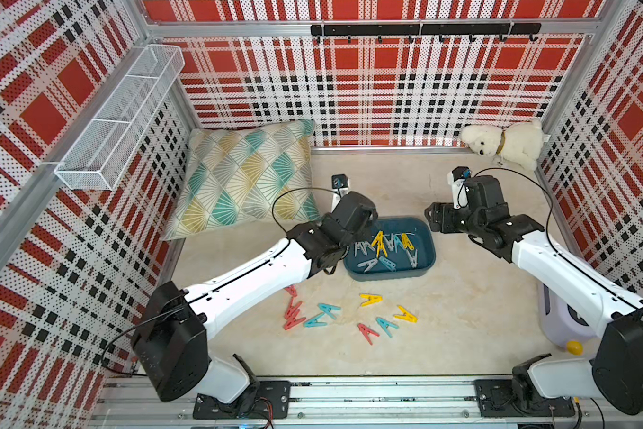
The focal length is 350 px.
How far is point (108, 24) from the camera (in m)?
0.801
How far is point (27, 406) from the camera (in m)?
0.596
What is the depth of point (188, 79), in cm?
106.3
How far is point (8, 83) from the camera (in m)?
0.568
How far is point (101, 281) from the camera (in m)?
0.770
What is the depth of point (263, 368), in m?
0.808
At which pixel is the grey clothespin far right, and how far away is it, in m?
(414, 259), 0.953 m
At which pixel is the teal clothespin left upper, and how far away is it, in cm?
(328, 309), 87.6 cm
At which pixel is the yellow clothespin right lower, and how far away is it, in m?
(405, 314), 0.868 m
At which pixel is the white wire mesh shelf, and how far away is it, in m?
(97, 159), 0.701 m
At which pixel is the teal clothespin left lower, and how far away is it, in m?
(310, 323), 0.848 m
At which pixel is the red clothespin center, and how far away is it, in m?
(366, 332), 0.844 m
